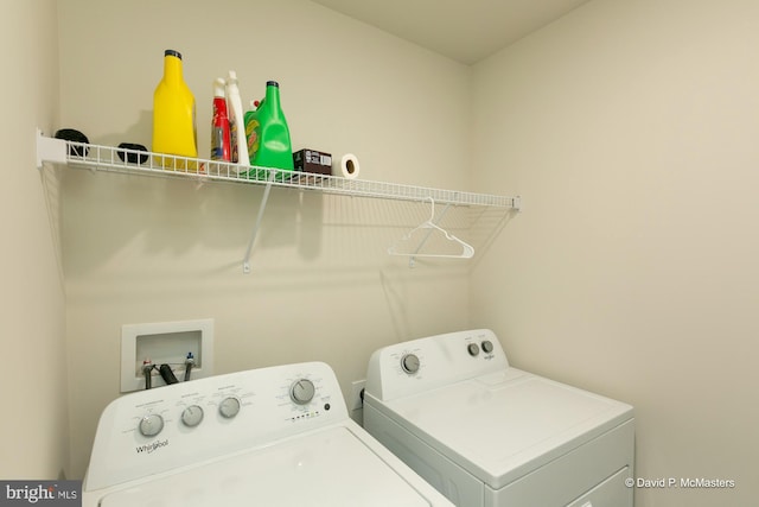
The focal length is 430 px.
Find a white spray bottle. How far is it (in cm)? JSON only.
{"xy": [236, 125], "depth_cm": 116.2}
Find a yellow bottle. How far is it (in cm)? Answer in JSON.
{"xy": [174, 116], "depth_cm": 106.4}
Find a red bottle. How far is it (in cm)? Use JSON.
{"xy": [219, 125], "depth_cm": 116.2}
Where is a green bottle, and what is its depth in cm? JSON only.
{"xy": [269, 133], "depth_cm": 119.3}
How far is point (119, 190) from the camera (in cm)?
121.1
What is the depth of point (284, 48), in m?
1.470
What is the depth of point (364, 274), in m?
1.665
